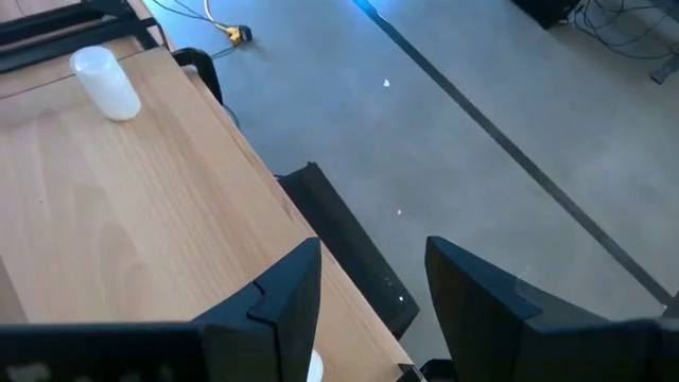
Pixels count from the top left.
real distance point x=437, y=196 to point x=489, y=252 = 32.3 cm
point x=362, y=362 camera depth = 26.9 cm
camera-to-point x=398, y=93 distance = 175.7 cm
range to point x=164, y=72 = 34.1 cm
point x=164, y=72–point x=398, y=93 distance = 153.2 cm
direct distance point x=161, y=287–point x=13, y=232 = 12.0 cm
